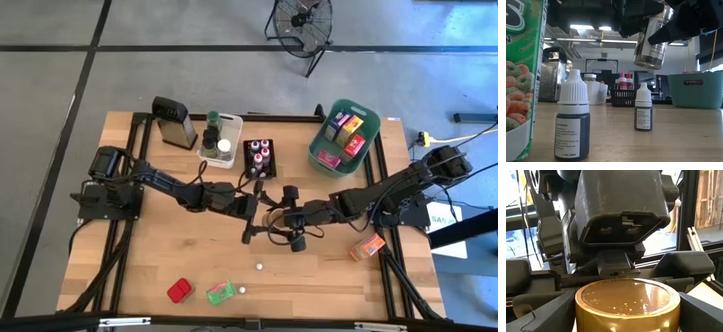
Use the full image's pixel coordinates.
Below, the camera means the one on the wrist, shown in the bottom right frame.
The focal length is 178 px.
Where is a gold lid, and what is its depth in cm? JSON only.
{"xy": [627, 299], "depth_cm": 8.9}
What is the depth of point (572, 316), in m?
0.095
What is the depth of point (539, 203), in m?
0.396
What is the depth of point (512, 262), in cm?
10.8
